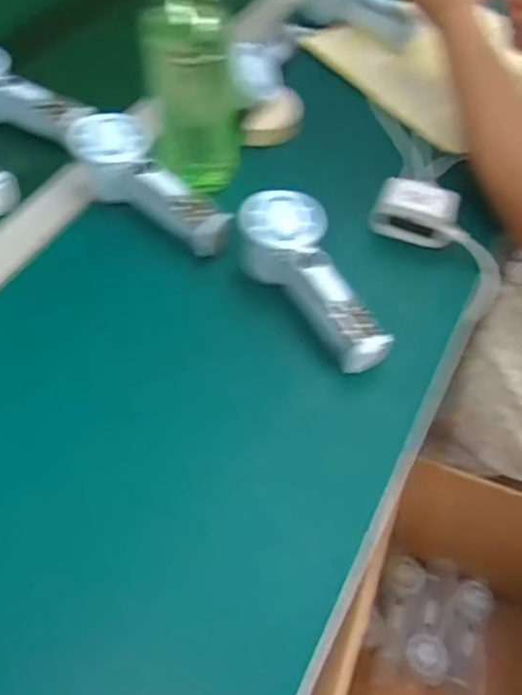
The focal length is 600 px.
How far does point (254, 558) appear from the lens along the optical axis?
621 mm

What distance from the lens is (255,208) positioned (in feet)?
1.556

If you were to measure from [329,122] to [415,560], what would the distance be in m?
0.733

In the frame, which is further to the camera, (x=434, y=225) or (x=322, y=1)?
(x=322, y=1)

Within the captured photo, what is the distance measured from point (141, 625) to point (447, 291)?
430mm

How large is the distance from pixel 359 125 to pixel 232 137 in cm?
14.0

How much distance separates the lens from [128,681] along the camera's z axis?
0.582 meters

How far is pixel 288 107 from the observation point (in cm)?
58.9

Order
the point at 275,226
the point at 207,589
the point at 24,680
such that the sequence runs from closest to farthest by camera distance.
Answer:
the point at 275,226, the point at 24,680, the point at 207,589

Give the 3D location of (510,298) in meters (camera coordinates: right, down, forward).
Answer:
(0.279, -0.055, 0.662)

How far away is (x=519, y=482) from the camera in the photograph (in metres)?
0.734

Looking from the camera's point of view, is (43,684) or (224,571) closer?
(43,684)

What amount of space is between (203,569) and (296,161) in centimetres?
42.1

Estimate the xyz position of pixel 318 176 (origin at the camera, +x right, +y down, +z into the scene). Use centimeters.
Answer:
(5.7, -17.1, 59.1)

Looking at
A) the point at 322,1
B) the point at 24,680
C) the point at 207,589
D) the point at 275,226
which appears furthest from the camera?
the point at 322,1

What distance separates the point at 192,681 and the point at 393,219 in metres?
0.476

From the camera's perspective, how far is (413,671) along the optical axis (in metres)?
0.931

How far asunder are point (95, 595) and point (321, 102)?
1.786ft

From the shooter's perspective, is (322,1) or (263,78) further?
(322,1)

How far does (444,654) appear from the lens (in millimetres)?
926

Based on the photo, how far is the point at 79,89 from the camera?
83.4 centimetres

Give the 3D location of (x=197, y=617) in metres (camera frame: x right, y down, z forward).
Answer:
(-0.062, 0.267, 0.612)

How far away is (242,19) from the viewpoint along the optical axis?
78.1cm
